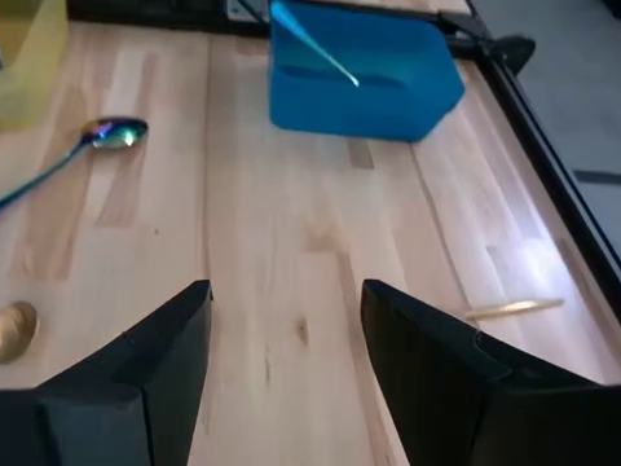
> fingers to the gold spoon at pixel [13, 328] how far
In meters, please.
0.240 m in a straight line.
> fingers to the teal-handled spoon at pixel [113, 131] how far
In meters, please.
0.316 m in a straight line.
